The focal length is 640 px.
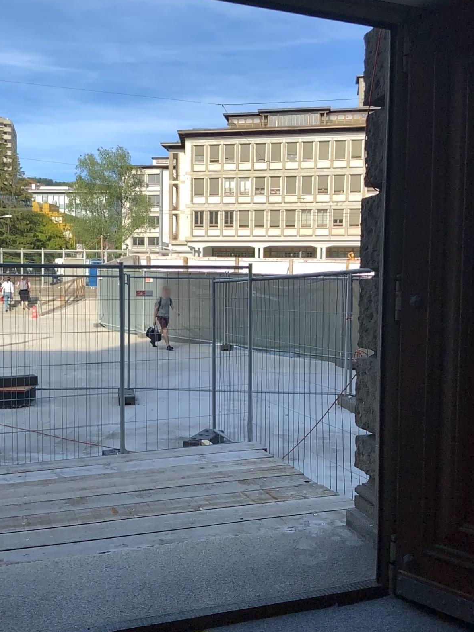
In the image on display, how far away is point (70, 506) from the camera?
14.4ft

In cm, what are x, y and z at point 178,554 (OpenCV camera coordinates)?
(-33, 135, 364)

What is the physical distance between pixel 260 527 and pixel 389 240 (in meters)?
2.00

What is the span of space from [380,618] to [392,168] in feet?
7.13

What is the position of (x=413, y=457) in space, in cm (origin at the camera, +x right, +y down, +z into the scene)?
(86, 69, 316)

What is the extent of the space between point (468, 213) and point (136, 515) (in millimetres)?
2813

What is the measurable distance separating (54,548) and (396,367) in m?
2.19

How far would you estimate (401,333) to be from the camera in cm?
322

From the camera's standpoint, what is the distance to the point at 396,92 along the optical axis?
3.17 m

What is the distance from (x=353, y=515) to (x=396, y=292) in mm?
1684

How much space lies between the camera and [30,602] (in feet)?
9.99

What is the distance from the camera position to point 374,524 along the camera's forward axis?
354 cm

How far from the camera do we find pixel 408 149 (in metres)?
3.14

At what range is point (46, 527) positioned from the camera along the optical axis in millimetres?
4028

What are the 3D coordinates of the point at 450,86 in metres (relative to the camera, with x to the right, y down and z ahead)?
(0.98, -1.05, 2.98)

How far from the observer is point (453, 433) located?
3.00 metres

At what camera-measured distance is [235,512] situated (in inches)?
172
